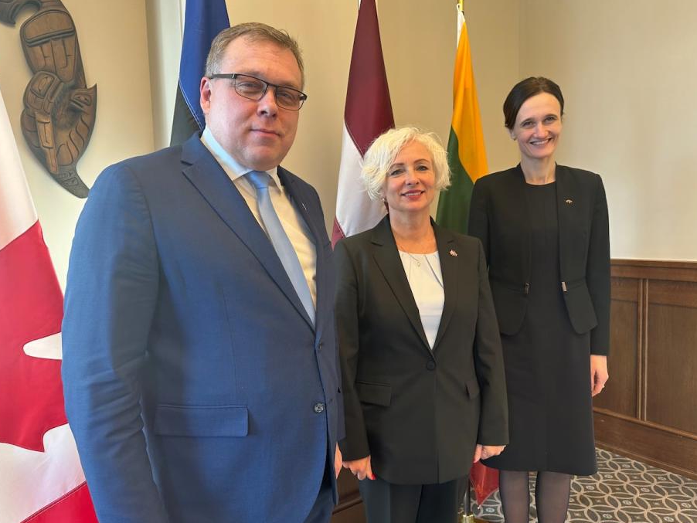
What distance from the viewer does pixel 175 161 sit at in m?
0.93

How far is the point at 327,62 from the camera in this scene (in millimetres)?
2204

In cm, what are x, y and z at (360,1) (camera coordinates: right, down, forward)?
(5, -113, 217)

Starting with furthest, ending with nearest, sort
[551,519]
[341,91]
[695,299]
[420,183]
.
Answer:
[695,299] → [341,91] → [551,519] → [420,183]

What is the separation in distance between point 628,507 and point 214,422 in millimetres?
2452

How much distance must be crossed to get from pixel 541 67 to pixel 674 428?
242cm

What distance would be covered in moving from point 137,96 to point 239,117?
3.62 feet

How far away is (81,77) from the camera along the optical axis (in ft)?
5.49

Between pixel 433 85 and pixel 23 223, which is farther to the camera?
pixel 433 85

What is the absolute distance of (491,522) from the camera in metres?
2.39

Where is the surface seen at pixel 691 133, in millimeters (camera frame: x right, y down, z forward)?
(1887, -707, 2751)

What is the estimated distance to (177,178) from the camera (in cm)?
89

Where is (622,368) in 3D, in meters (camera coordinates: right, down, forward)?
(1.70, 0.67, 3.10)

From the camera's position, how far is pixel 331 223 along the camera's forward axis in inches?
90.9

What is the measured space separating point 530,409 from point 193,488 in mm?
1299

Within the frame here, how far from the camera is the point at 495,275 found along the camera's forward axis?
73.2 inches

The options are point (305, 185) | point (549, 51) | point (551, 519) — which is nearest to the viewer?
point (305, 185)

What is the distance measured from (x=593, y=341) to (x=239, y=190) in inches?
57.9

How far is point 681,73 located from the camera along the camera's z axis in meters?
2.77

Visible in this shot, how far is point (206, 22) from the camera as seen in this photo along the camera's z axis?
1701 mm

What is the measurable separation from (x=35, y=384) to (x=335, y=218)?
1.23m

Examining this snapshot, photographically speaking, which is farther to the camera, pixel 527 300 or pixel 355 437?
pixel 527 300
